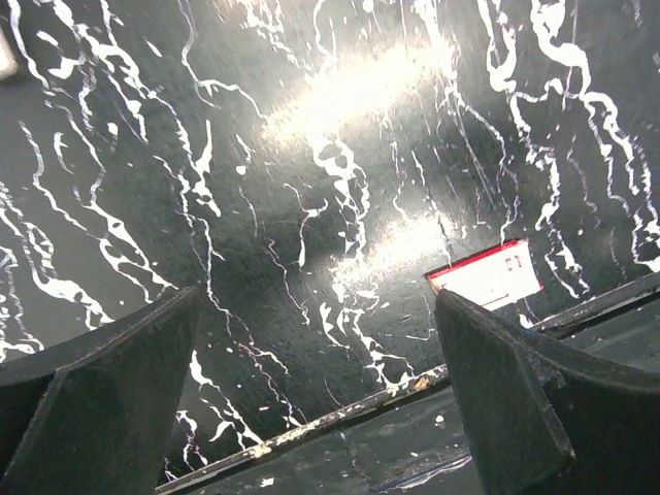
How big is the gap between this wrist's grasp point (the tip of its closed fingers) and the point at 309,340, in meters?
0.162

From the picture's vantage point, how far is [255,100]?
0.272 meters

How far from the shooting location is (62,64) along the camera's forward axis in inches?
10.42

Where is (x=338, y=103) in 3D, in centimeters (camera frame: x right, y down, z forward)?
(1.1, -10.0, 27.3)

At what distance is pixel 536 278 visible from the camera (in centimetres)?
28.8

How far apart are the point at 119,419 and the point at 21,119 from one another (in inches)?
10.82

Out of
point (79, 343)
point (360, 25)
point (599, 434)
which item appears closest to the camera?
point (599, 434)

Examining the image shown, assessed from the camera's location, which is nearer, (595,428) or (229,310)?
(595,428)

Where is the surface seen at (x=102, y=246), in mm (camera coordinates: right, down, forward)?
(-157, -3, 287)

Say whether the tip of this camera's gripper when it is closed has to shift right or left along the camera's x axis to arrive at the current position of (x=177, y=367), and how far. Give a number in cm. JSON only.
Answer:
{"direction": "left", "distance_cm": 4.3}

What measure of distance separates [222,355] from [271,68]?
20.7cm

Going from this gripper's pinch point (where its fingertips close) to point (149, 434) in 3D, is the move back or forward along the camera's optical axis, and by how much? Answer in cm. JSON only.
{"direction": "back", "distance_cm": 4.8}

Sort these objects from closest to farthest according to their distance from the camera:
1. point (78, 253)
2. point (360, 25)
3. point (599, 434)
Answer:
point (599, 434)
point (360, 25)
point (78, 253)

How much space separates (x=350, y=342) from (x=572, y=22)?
269 millimetres

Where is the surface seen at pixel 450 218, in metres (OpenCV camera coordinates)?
(0.091, -0.023, 0.289)

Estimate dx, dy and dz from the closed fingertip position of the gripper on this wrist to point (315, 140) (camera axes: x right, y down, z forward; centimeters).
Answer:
(-0.3, -9.4, 12.8)

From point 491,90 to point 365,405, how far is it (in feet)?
0.815

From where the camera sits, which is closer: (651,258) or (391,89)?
(391,89)

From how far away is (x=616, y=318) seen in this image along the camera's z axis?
311 millimetres

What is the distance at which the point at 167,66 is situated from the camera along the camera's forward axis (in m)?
0.266

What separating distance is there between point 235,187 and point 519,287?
0.213 m

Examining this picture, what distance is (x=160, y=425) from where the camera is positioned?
10.9 centimetres

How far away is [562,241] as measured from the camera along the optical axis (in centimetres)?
29.4

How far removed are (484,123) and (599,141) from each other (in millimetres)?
85

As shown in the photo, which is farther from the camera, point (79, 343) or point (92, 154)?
point (92, 154)

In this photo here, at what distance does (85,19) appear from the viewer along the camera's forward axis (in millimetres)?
260

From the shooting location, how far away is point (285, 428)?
31.7 centimetres
